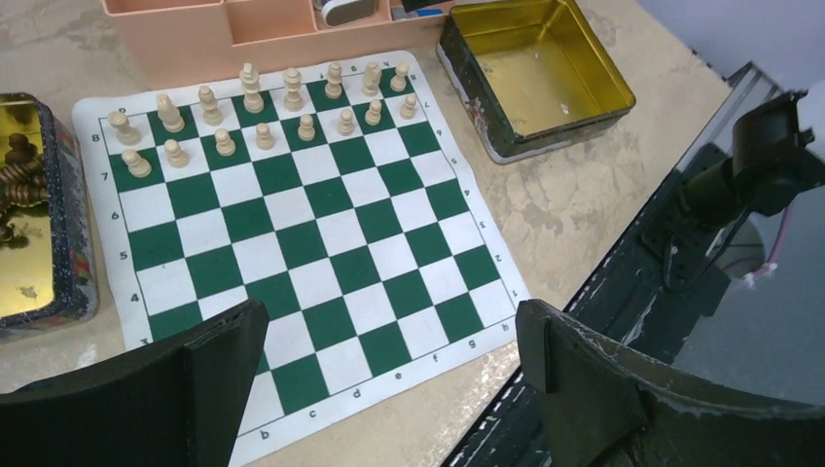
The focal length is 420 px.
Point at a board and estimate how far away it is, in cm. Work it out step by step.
Pixel: (334, 226)
Edges: (116, 304), (458, 147)
Apparent size = √((458 - 116)² + (304 - 147)²) = 376 px
Real size ≈ 33.6 cm
Distance = focal length × real size / apparent size = 420 × 33.6 / 376 = 37.5 cm
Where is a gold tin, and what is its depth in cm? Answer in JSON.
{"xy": [542, 88], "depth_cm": 50.0}
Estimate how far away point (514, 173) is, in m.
0.452
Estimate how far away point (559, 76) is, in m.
0.514
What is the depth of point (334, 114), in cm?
42.3
